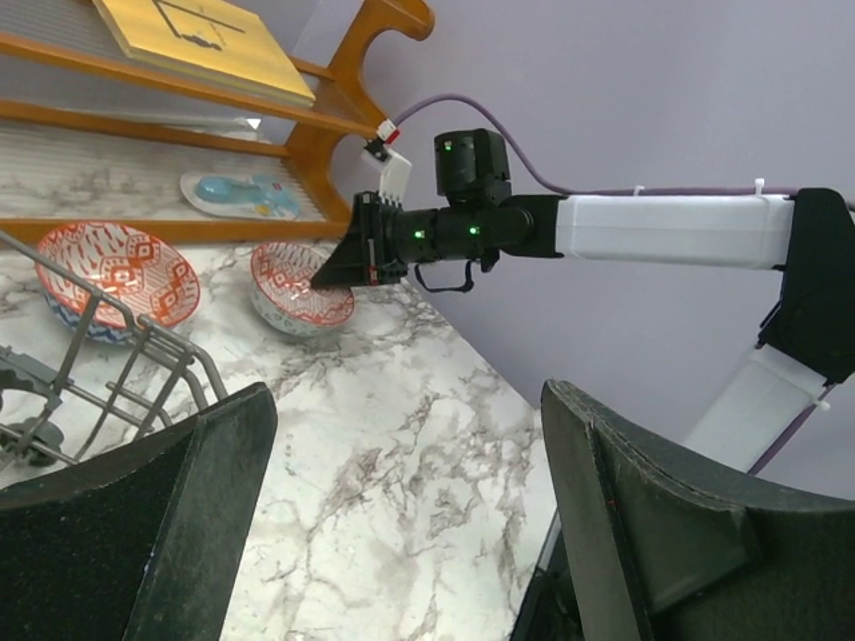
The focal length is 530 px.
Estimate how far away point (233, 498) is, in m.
0.116
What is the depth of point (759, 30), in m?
0.576
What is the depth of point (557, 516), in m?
0.635
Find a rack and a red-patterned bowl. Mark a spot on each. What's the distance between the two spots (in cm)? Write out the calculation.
Rack: at (342, 112), depth ≈ 68.5 cm
Red-patterned bowl: at (303, 321), depth ≈ 52.8 cm
Offset across the image ≈ 27.6 cm
Depth offset = 68.5 - 52.8 = 15.7 cm
Total distance = √(offset across the image² + depth offset²) = √(27.6² + 15.7²) = 31.8 cm
